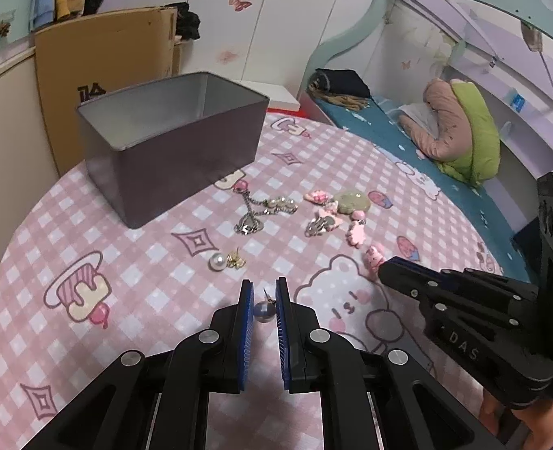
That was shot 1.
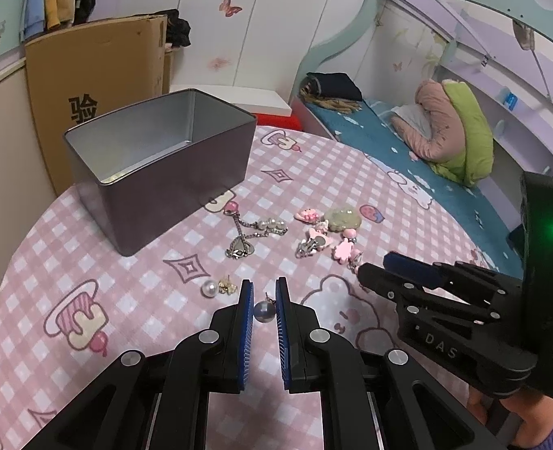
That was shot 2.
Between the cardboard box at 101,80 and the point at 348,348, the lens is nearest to the point at 348,348.
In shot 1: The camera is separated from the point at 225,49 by 45 inches.
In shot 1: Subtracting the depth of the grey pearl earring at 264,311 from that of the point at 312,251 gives 3 inches.
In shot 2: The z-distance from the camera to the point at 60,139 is 23 inches.
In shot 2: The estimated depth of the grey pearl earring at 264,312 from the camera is 5 inches.
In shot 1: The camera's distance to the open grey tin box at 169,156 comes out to 6 inches.
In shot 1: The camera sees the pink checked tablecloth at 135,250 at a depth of 6 inches.
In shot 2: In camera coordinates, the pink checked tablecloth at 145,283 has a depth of 6 inches.
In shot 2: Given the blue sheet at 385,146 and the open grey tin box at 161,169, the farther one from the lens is the blue sheet.
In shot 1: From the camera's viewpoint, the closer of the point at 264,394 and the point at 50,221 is the point at 264,394.
